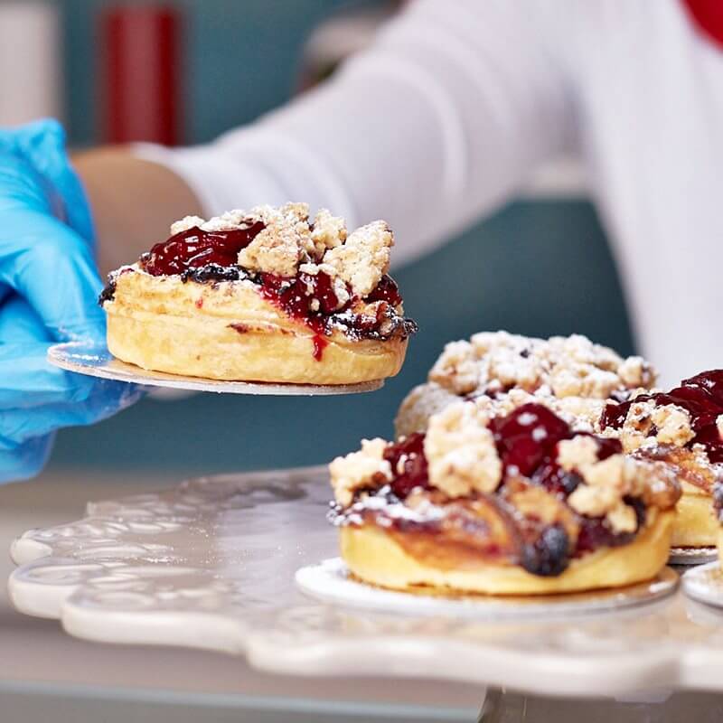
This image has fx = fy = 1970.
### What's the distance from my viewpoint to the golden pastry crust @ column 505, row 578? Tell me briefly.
51.3 cm from the camera.

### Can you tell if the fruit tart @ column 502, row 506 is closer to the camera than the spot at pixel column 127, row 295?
Yes.

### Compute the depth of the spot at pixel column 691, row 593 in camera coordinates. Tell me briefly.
Around 52.2 cm.

